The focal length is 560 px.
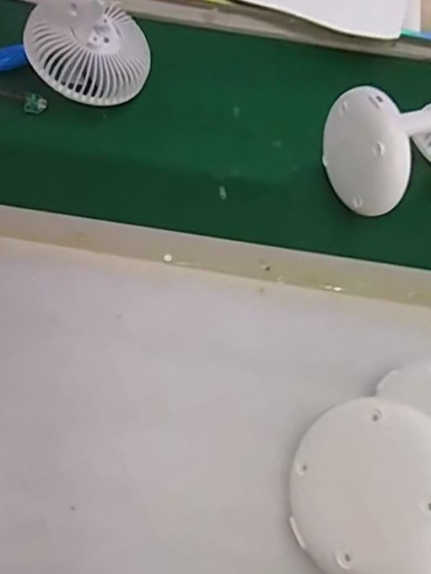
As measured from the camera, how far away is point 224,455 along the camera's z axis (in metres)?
0.40

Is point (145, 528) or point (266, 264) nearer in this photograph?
point (145, 528)

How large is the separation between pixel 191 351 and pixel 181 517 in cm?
11.4

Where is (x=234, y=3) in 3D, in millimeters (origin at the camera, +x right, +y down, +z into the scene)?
(21, -335, 643)

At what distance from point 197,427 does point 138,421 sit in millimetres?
42

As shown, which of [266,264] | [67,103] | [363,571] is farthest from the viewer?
[67,103]

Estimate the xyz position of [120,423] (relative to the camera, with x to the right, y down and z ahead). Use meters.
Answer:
(-0.068, 0.095, 0.394)

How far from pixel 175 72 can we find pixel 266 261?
275 millimetres

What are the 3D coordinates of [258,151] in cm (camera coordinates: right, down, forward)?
(4.2, -13.9, 56.7)

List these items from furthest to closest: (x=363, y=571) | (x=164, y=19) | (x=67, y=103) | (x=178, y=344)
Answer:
(x=164, y=19)
(x=67, y=103)
(x=178, y=344)
(x=363, y=571)

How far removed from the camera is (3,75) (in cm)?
56.8

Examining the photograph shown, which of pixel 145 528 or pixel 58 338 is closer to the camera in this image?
pixel 145 528

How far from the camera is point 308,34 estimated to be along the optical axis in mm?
644

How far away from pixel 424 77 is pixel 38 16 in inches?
17.72

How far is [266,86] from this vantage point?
59.3 cm

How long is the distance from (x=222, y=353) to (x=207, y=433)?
63 millimetres

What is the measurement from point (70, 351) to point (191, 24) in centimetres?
42.4

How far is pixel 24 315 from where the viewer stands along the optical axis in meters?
0.42

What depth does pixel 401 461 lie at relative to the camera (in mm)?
347

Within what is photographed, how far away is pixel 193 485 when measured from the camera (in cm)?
38.5

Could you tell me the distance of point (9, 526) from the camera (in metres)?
0.36

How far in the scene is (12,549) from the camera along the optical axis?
35.1 cm

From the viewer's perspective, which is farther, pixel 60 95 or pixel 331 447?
pixel 60 95
